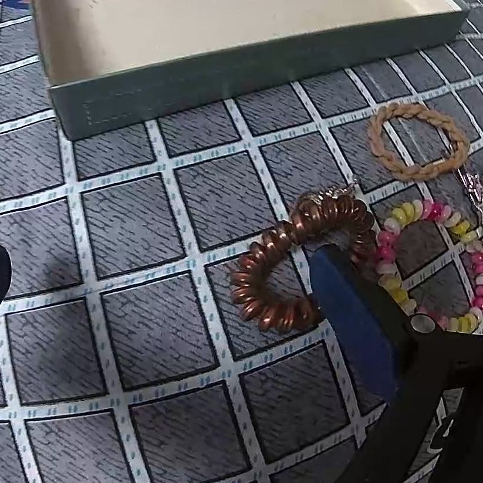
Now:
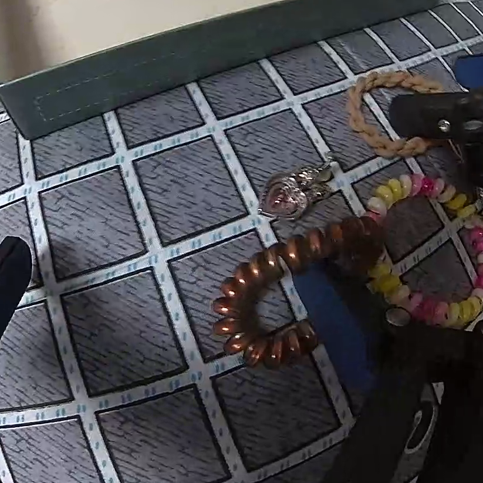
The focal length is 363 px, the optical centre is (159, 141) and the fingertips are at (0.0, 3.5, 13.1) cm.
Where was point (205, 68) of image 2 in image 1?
[243, 86]
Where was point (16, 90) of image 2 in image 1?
[67, 92]
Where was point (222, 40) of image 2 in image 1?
[259, 62]
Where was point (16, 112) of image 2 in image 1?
[63, 114]
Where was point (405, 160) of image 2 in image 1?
[417, 186]
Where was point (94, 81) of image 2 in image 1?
[143, 91]
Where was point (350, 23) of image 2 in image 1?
[374, 53]
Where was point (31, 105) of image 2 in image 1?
[80, 108]
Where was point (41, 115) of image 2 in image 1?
[88, 118]
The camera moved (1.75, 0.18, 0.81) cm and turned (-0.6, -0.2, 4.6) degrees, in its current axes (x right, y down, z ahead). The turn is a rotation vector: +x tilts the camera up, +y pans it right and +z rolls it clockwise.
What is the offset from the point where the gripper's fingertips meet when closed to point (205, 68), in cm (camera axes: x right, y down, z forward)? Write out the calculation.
Match in image 1: (243, 86)
Lens distortion: small
Corrected for the turn = (243, 86) rotated by (0.6, 0.2, -4.6) degrees = (240, 75)
Parallax in x = 240 - 205 = 35 px
Pixels from centre = 240 - 159 = 81 px
Depth = (focal length * move right - pixels from centre * move ahead) / parallax = (363 * 1.75 - 81 * 0.81) / 35 = (635.25 - 65.61) / 35 = 569.64 / 35 = 16.3 cm
Right of the camera = (x - centre x) * depth / focal length = (205 - 159) * 16.3 / 363 = 2.1 cm
Down from the camera = (y - centre y) * depth / focal length = (68 - 141) * 16.3 / 363 = -3.3 cm
From the fingertips = (right, down, depth) - fingertips = (2.1, -3.3, 16.3) - (0.0, 3.5, 13.1) = (2.1, -6.8, 3.2) cm
Between the fingers? no
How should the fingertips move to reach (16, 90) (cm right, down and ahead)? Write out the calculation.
Match in image 1: (67, 92)
Lens distortion: too large to triangulate
Depth by eye: about 12.5 cm
Right of the camera: about -5.3 cm
Down from the camera: about -1.9 cm
From the fingertips = (right, down, depth) - fingertips = (-5.3, -1.9, 12.5) - (0.0, 3.5, 13.1) = (-5.3, -5.4, -0.6) cm
Between the fingers? no
